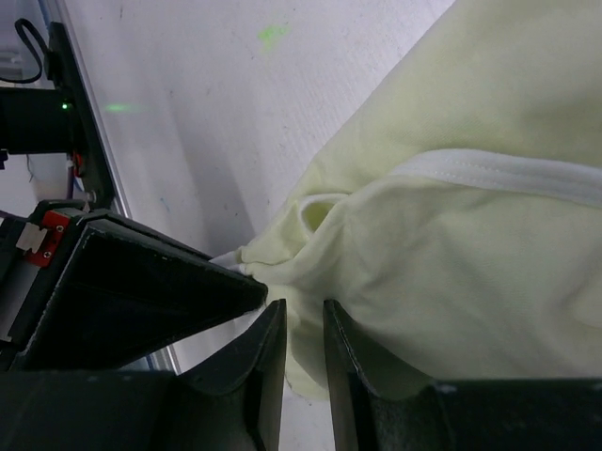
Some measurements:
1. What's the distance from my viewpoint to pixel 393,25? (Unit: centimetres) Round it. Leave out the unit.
11
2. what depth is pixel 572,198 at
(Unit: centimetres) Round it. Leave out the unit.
8
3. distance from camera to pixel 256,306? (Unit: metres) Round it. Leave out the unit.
0.17
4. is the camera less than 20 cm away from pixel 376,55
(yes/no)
Yes
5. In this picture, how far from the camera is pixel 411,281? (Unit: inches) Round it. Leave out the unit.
4
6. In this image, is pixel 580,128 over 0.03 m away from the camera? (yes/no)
Yes
